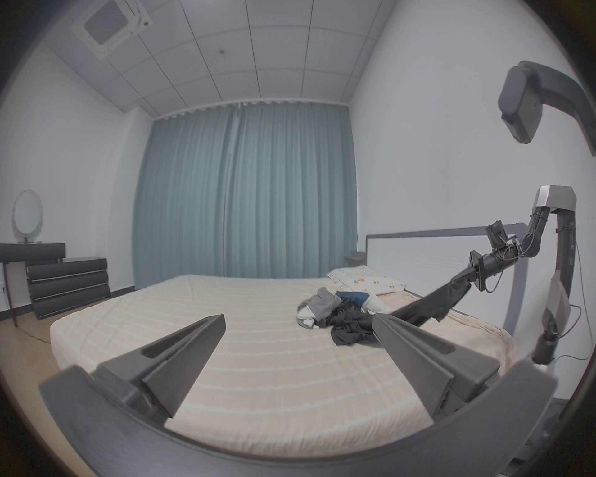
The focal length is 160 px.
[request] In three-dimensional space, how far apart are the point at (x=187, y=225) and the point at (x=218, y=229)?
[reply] Around 47.5cm, point to point.
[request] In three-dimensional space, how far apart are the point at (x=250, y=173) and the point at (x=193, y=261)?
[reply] Around 137.9cm, point to point.
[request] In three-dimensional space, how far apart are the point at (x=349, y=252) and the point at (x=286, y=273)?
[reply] Around 85.5cm, point to point.
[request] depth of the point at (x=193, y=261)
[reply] The point at (x=193, y=261) sits about 188.6cm away.
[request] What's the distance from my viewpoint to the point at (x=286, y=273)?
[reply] Approximately 194.9cm.
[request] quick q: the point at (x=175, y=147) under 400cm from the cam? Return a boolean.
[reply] true
